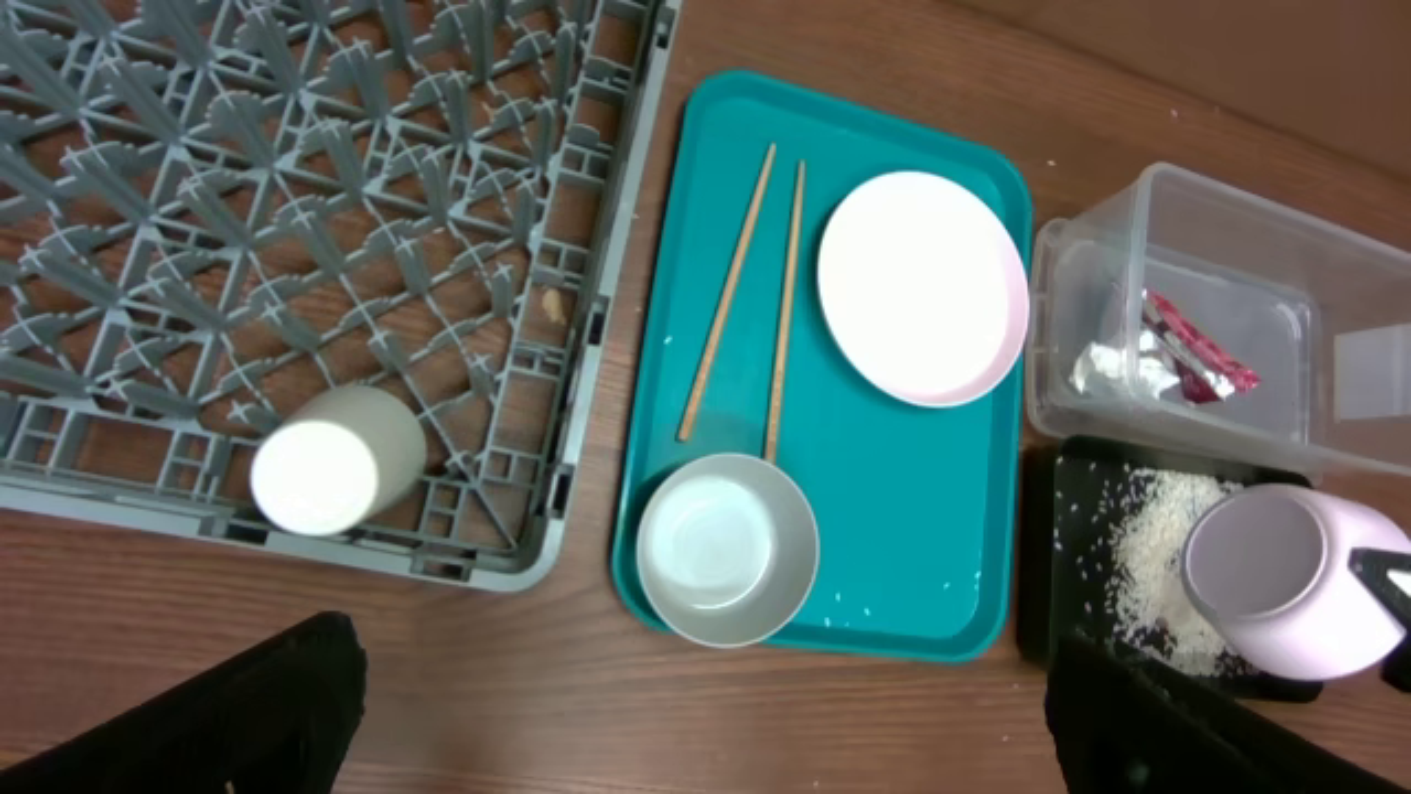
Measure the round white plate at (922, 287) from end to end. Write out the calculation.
True size ≈ 18.4 cm
Edge pixels: (922, 173), (922, 404)
Size in pixels = 404 - 173 = 231 px
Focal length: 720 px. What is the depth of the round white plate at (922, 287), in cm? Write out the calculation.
Depth = focal length * true size / size in pixels = 720 * 18.4 / 231 = 57.4 cm
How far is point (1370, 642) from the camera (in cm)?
39.4
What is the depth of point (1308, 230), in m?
0.576
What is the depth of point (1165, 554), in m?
0.603
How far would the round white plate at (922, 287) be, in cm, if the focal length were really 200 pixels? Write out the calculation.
Depth = focal length * true size / size in pixels = 200 * 18.4 / 231 = 15.9 cm
